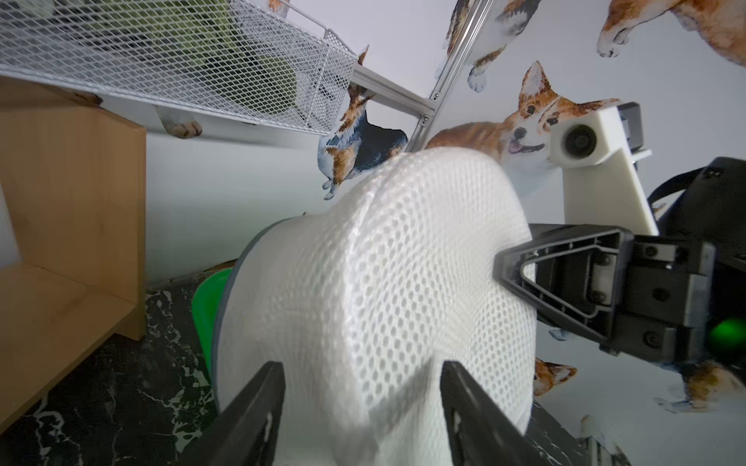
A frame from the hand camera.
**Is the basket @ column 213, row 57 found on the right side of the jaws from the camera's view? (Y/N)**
N

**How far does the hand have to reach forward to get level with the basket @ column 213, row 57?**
8.8 inches

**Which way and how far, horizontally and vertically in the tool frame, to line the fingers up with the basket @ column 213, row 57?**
left: 5.5 inches, up: 4.4 inches

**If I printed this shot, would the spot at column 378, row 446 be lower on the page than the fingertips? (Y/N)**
Y

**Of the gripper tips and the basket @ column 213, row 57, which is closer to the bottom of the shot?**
the gripper tips

